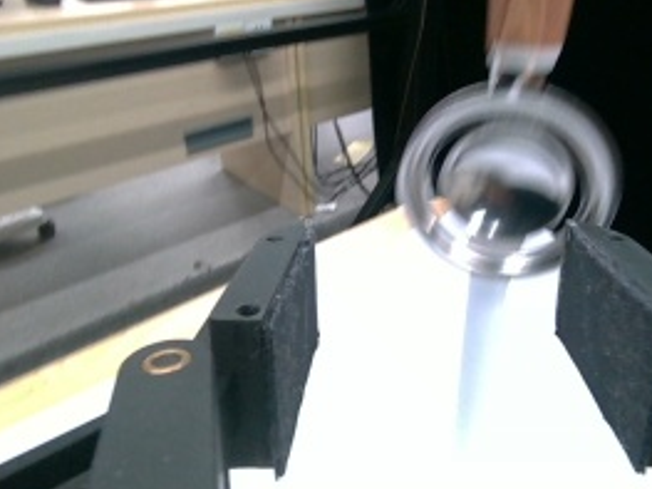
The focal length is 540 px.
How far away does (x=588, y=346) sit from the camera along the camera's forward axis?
0.298ft

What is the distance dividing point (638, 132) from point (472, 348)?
1.10 meters

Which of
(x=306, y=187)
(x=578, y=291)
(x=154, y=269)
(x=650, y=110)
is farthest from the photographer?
(x=306, y=187)

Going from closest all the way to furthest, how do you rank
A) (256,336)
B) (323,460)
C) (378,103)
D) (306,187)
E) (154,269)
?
(256,336), (323,460), (378,103), (154,269), (306,187)

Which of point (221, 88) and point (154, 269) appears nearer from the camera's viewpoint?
point (221, 88)

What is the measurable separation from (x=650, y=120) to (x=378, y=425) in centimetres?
105.9

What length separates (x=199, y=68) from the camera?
145.4cm

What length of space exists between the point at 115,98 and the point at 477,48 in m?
0.88

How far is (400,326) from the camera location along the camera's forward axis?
1.599 feet

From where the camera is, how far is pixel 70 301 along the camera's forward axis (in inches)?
61.58

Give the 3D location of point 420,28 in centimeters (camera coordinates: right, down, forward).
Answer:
(23.2, -52.9, 129.1)

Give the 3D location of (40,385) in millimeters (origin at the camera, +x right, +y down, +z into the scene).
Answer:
(-235, 117, 474)

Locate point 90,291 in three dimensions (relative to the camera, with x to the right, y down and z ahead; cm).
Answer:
(-66.2, 13.3, 160.1)

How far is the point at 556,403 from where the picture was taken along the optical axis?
390 mm

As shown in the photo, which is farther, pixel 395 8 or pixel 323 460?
pixel 395 8

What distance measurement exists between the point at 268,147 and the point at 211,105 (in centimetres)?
26.4

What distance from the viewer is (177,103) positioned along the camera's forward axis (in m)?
1.46

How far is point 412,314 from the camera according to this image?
499 millimetres

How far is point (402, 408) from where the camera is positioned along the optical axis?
400mm

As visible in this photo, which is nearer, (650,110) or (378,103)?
(650,110)

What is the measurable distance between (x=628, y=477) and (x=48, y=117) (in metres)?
1.35

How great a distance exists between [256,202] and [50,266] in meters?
0.68

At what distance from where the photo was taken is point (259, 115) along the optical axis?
5.308ft
